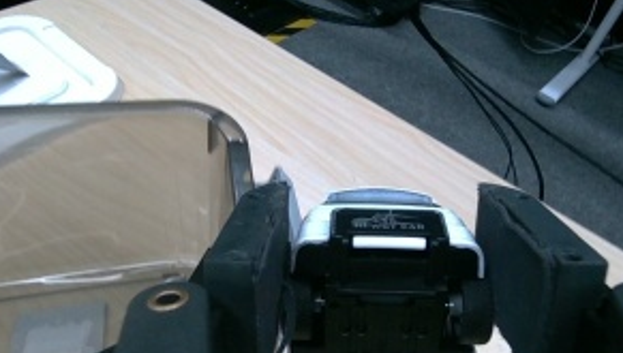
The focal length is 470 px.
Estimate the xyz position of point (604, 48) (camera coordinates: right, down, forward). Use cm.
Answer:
(112.7, -49.4, 171.4)

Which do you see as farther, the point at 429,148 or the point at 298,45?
the point at 298,45

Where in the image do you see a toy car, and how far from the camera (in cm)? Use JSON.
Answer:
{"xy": [377, 349], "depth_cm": 8.8}

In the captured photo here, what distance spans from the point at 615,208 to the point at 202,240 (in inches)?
53.20

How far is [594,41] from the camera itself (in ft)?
5.369

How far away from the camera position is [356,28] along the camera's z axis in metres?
1.727

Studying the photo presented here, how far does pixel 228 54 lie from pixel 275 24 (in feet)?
4.055

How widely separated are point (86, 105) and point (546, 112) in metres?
1.589

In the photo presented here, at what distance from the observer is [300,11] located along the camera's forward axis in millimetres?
1729

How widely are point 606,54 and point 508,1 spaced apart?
0.460 metres

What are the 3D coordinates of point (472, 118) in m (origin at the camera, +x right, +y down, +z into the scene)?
(0.516, -0.185, 1.463)

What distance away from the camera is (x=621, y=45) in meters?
1.700

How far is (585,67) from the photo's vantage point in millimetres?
1665

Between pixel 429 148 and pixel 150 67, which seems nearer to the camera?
pixel 429 148

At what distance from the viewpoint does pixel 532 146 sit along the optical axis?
1.411 m

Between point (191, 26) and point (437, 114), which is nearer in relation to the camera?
point (191, 26)

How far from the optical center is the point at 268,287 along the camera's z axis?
7.8 cm

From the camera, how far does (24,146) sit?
0.248m
